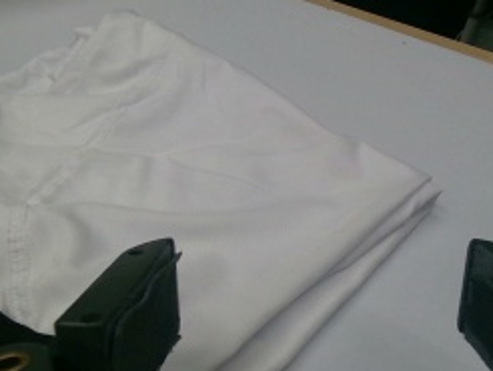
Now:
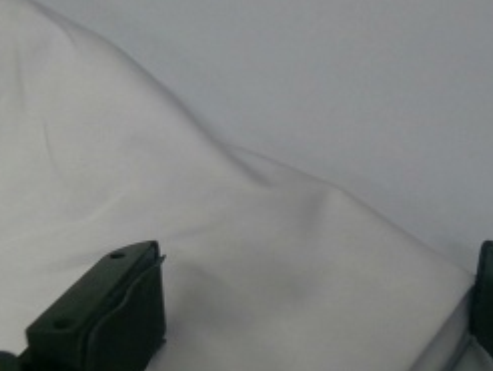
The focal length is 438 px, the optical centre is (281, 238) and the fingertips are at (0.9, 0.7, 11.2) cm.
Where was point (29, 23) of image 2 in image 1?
[210, 58]
